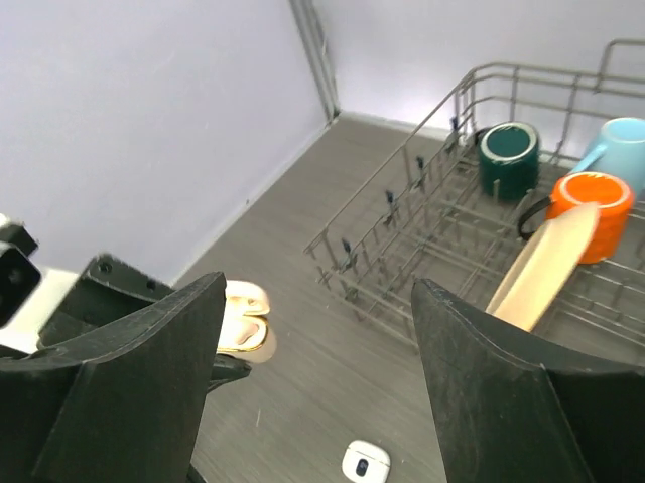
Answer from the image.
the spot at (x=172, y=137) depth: 71.1 cm
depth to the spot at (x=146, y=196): 71.7 cm
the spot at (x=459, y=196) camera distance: 64.5 cm
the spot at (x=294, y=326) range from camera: 61.2 cm
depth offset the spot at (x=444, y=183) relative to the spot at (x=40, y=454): 62.9 cm
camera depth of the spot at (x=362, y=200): 73.7 cm
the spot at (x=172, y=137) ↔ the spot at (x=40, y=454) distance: 72.5 cm
